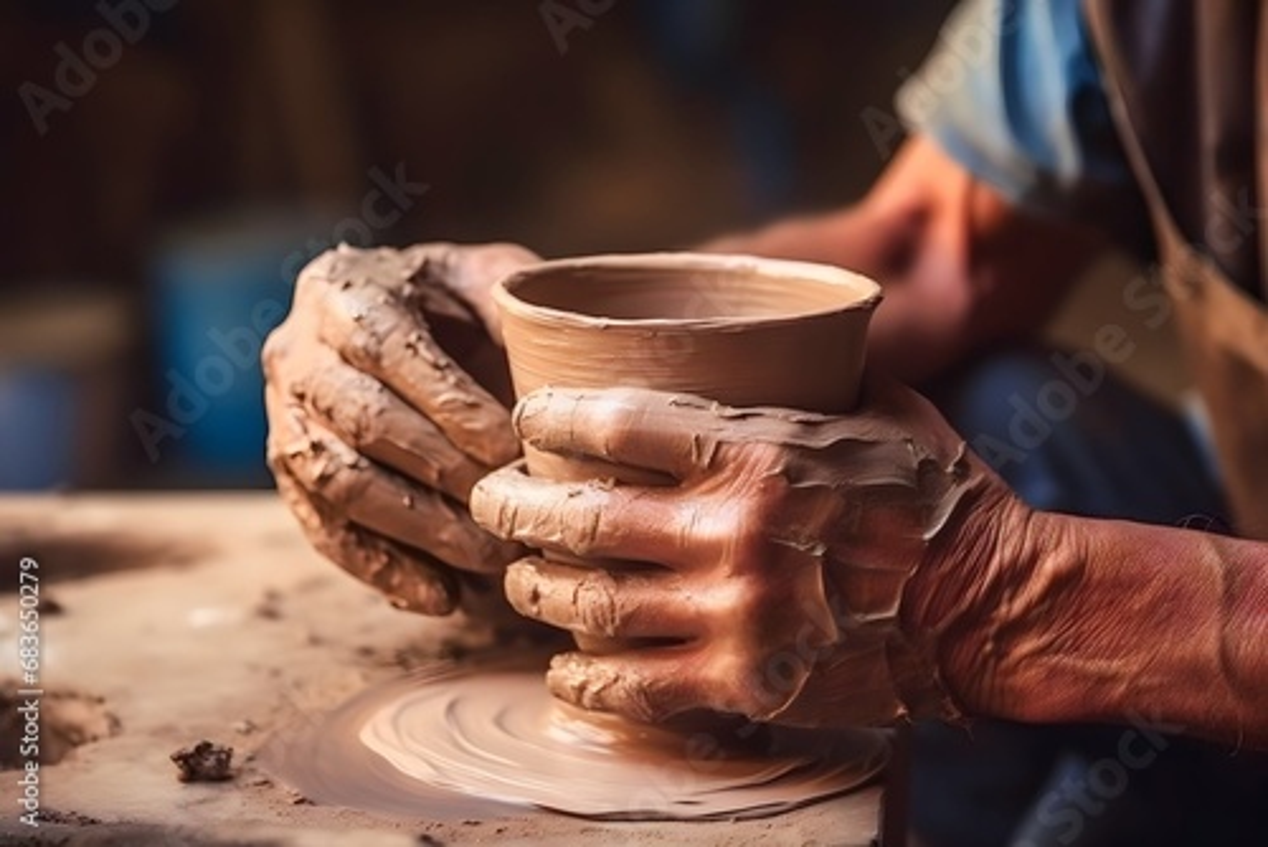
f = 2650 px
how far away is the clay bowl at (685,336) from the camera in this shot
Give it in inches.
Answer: approx. 27.1 in
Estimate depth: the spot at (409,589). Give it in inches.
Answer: approx. 31.0 in
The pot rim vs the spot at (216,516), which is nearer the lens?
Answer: the pot rim
